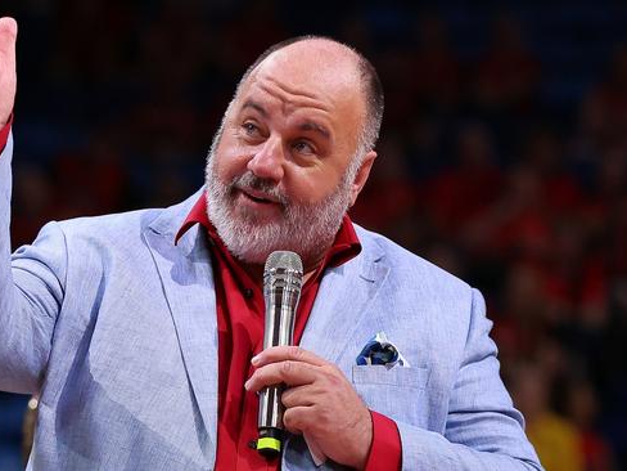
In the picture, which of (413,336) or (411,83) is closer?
(413,336)

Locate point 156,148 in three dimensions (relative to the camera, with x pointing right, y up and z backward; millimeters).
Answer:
(-1075, 592, -17566)

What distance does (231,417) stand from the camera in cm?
473

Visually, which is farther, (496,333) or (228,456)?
(496,333)

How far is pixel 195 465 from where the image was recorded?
4.53 m

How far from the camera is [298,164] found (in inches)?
204

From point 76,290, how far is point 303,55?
33.0 inches

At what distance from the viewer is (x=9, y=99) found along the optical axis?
4217 mm

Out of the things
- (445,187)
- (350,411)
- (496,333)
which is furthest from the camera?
(445,187)

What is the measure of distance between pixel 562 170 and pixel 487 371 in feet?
37.6

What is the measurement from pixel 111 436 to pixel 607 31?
15399mm

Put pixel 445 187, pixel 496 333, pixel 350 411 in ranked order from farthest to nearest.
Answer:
1. pixel 445 187
2. pixel 496 333
3. pixel 350 411

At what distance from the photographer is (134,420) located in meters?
4.58

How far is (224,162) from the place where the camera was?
5.19 m

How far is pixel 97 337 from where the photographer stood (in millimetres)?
4702

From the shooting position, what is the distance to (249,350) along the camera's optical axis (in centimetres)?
491

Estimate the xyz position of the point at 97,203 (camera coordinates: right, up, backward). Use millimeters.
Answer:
(-1364, 198, -16202)

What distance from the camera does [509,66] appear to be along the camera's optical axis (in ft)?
59.5

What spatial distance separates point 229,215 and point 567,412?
809 cm

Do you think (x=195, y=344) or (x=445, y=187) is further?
(x=445, y=187)

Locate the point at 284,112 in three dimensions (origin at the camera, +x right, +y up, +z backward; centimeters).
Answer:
(-6, 25, -514)

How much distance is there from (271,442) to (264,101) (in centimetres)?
101

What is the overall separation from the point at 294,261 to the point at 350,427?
407 millimetres
